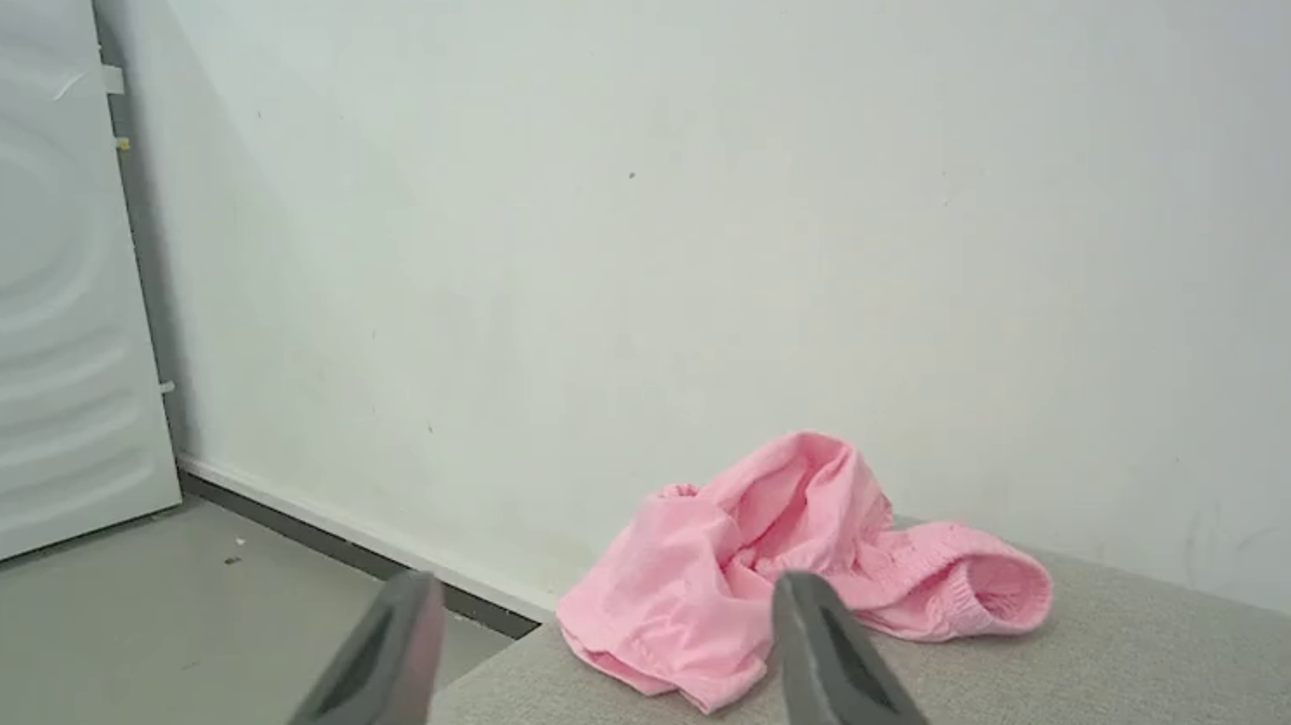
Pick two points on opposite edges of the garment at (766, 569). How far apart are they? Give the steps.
Actual size: about 20.5 cm
Opposite edges: (558, 622), (947, 524)
Apparent size = sqrt((947 - 558)^2 + (622 - 524)^2) = 401 px
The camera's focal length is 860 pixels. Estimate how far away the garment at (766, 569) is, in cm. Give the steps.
Distance from the camera = focal length * actual size / apparent size = 860 * 20.5 / 401 = 44.0 cm
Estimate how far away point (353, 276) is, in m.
1.104
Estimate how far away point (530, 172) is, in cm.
88.1
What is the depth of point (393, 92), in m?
0.960
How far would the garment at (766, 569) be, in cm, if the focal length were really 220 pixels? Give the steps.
Distance from the camera = focal length * actual size / apparent size = 220 * 20.5 / 401 = 11.2 cm
